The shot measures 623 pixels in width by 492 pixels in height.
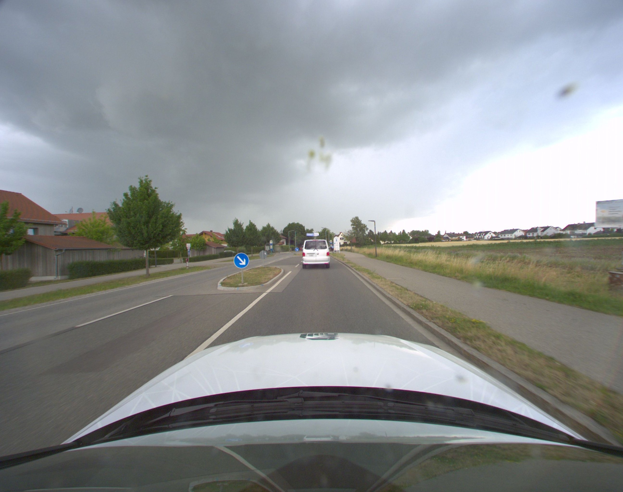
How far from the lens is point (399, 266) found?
15.8 metres

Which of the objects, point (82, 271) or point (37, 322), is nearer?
point (37, 322)

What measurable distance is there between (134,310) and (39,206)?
41.7m

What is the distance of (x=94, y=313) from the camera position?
6145 millimetres

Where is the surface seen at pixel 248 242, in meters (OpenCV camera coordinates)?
(-10.92, -0.43, 37.54)

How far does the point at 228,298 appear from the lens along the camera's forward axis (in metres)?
7.04

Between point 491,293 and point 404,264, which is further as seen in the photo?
point 404,264

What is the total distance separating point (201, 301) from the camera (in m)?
6.80

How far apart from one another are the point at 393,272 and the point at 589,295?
7.25 m

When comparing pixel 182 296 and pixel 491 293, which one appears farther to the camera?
pixel 182 296

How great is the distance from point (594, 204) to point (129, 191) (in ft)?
78.9

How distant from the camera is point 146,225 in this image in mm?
16821

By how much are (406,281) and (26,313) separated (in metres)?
12.1

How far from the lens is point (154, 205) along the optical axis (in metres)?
17.5

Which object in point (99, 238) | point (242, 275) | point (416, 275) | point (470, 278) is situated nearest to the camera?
point (470, 278)

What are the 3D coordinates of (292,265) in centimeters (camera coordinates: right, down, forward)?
(-190, 166, 1910)

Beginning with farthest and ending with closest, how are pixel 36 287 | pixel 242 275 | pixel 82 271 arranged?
pixel 82 271
pixel 36 287
pixel 242 275

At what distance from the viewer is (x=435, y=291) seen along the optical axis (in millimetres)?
7202

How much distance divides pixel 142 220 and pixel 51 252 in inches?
356

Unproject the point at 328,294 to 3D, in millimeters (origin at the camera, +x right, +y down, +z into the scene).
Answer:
(399, 1548, 7304)

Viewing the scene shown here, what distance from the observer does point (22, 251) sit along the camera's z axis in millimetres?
18474

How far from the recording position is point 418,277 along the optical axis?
406 inches

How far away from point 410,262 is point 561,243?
56.1 m
